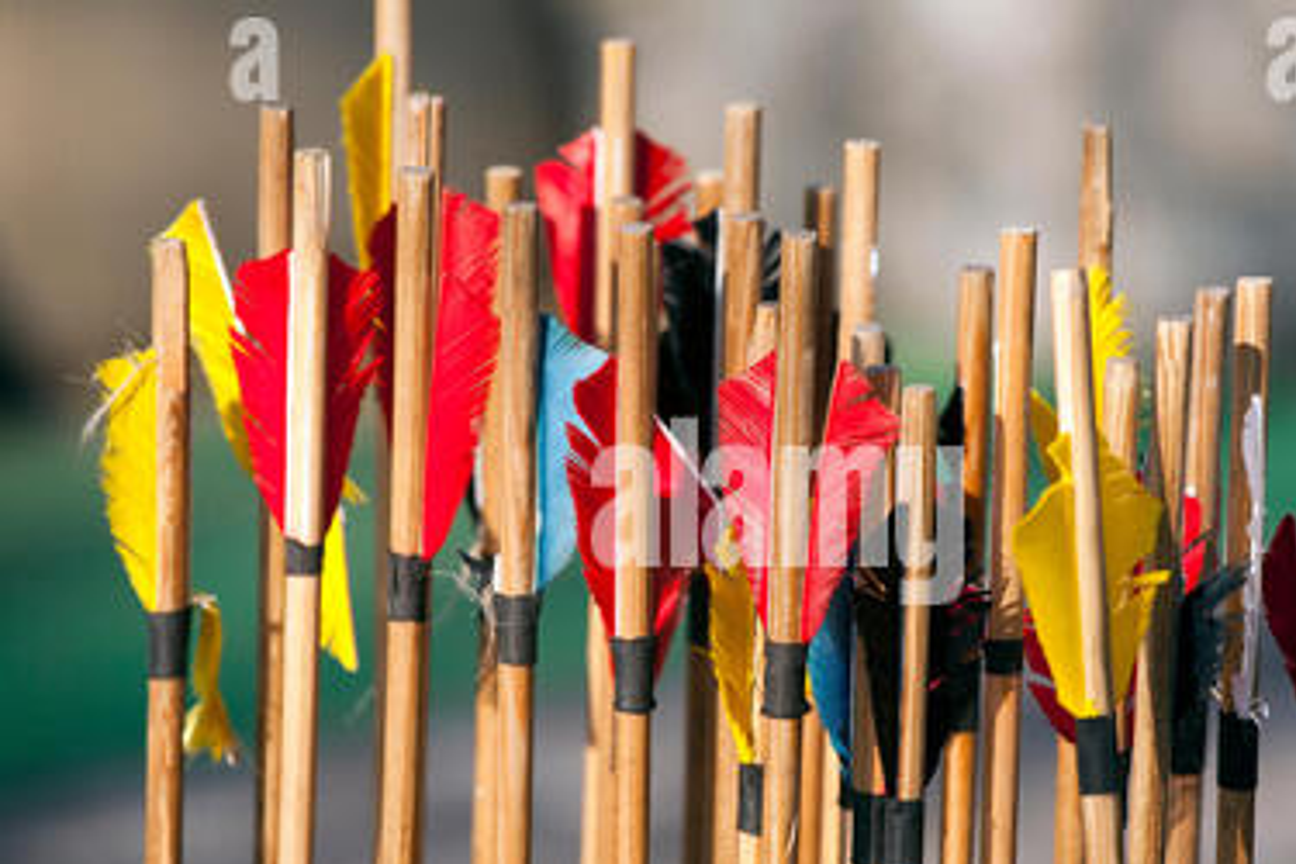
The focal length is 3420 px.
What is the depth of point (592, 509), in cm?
92.6
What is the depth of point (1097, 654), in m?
0.878
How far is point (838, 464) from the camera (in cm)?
88.9
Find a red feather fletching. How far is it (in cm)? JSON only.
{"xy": [451, 354], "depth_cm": 94.5}
